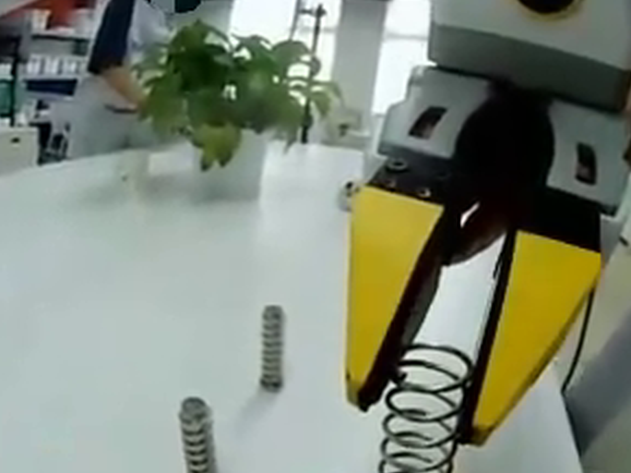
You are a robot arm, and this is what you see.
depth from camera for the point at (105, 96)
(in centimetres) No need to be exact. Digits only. 141
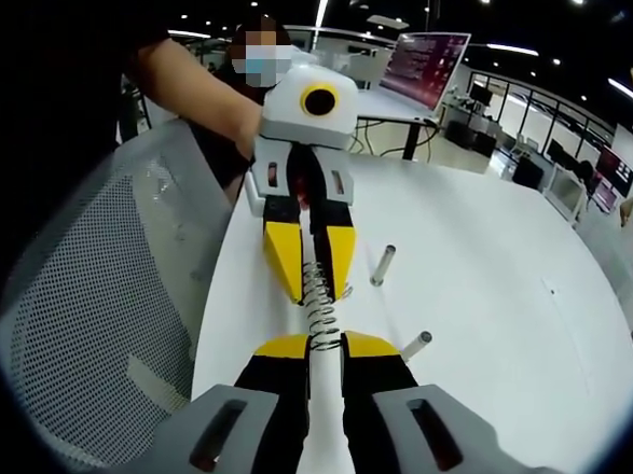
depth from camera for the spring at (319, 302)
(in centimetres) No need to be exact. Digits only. 13
